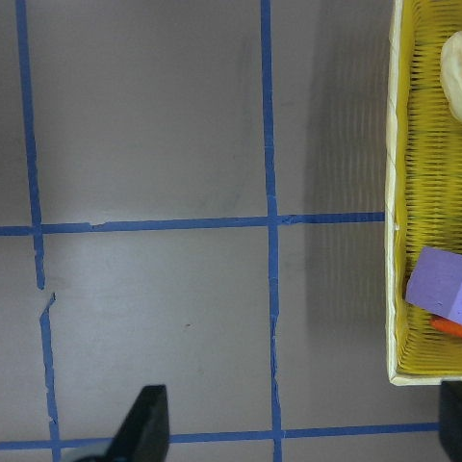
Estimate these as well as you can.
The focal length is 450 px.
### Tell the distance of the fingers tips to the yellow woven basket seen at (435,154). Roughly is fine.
That's about 37 cm.

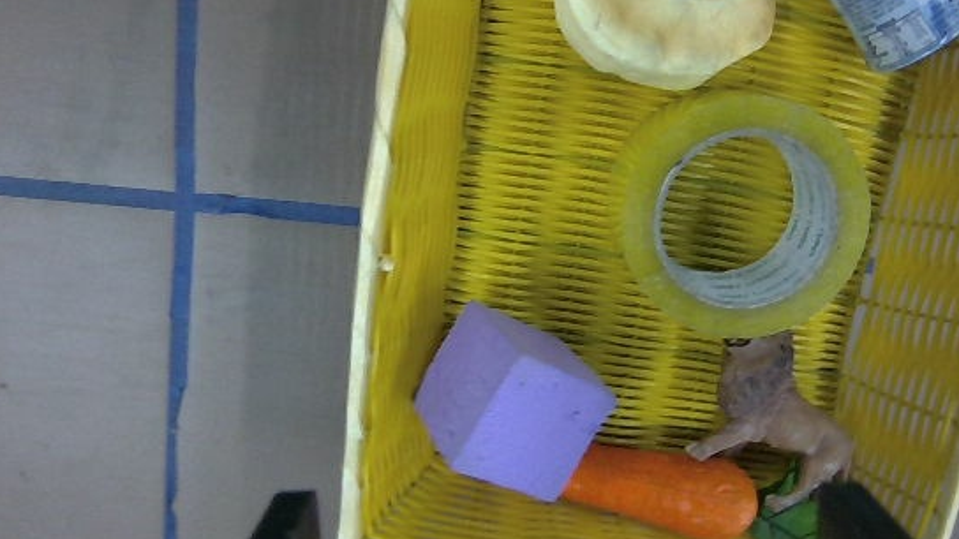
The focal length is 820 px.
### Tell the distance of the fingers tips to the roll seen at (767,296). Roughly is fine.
That's about 24 cm.

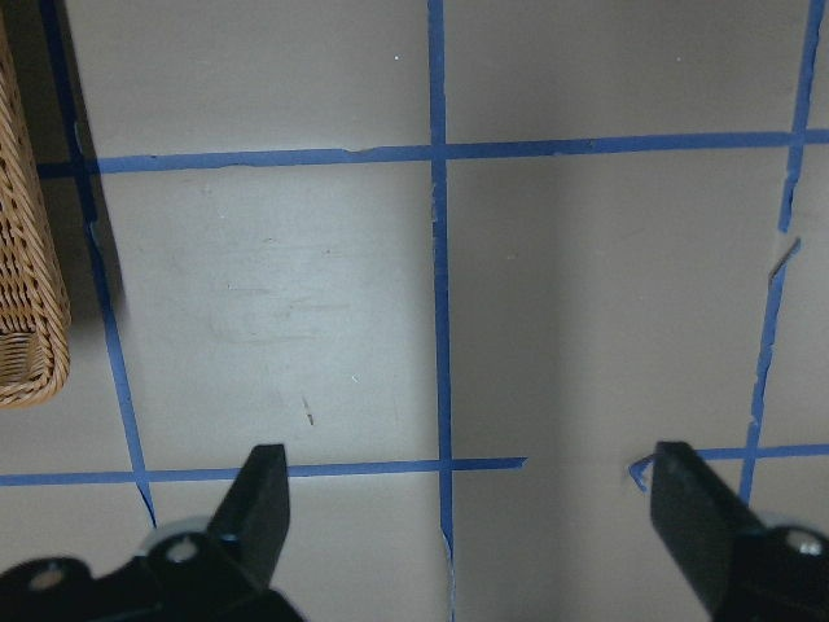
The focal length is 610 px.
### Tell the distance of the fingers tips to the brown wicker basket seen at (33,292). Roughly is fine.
That's about 33 cm.

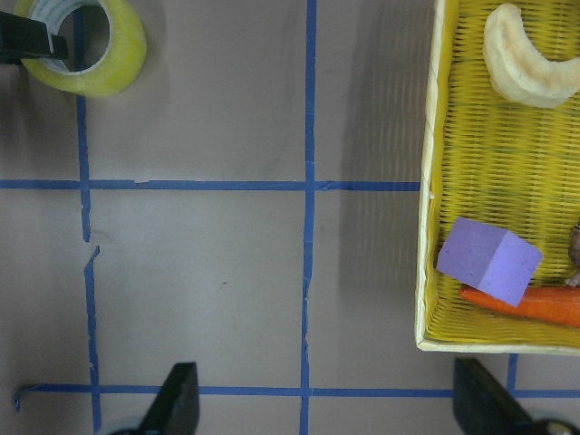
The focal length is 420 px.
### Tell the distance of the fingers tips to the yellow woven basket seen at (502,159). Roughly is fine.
That's about 37 cm.

